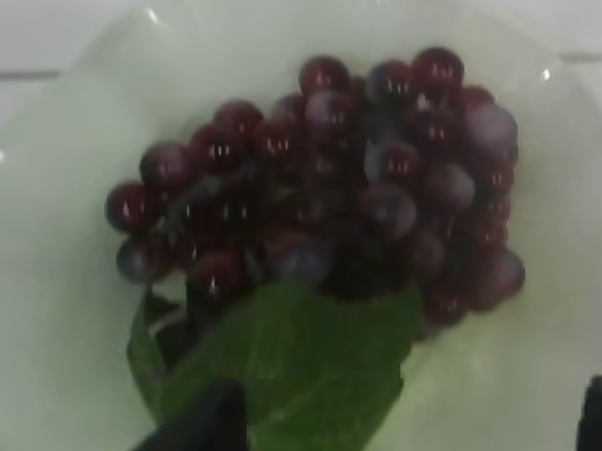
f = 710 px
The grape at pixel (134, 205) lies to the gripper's left.
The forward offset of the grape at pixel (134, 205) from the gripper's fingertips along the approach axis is 13 cm.
